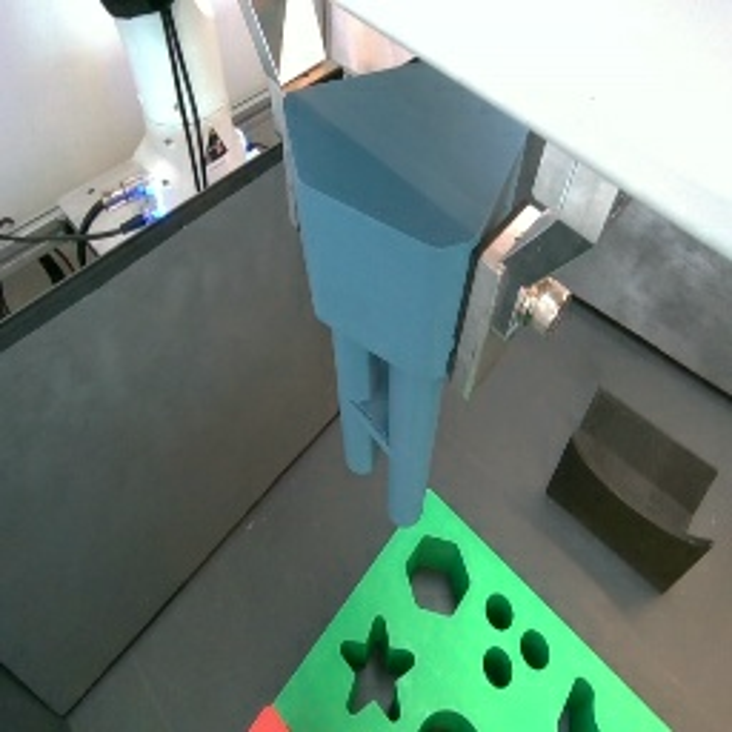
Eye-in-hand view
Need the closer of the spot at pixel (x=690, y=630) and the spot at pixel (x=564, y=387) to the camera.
spot at pixel (x=690, y=630)
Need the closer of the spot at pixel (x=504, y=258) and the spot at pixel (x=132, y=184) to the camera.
spot at pixel (x=504, y=258)
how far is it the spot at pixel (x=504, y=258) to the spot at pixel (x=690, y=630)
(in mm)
426
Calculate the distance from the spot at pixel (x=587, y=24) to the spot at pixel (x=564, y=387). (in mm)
513
